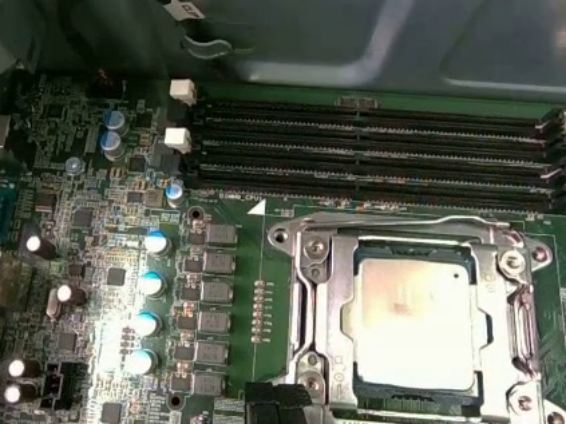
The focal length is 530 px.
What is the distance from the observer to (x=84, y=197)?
0.648 ft

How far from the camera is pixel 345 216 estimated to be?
0.200m

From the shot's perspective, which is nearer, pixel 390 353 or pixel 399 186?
pixel 390 353

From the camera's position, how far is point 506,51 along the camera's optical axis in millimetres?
191

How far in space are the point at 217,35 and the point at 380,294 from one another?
0.360ft

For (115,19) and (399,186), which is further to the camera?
(399,186)

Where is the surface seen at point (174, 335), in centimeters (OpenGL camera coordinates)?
(-3.8, -4.3, -18.6)

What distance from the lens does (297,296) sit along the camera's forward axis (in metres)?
0.188

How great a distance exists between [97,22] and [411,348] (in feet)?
0.505

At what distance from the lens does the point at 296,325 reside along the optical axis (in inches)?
7.31

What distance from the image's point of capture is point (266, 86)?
0.214 meters

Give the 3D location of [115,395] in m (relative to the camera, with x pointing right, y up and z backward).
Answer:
(-0.057, -0.063, -0.180)

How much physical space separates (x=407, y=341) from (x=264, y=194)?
0.072 meters

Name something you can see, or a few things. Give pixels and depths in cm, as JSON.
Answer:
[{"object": "green motherboard", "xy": [115, 297], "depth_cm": 18.8}, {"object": "cpu cover", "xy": [410, 236], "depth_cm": 19.8}]

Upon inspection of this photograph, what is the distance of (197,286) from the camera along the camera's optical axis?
0.623 ft

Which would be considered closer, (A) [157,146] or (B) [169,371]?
(B) [169,371]

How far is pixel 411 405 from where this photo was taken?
7.19 inches

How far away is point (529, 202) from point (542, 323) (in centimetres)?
4.3
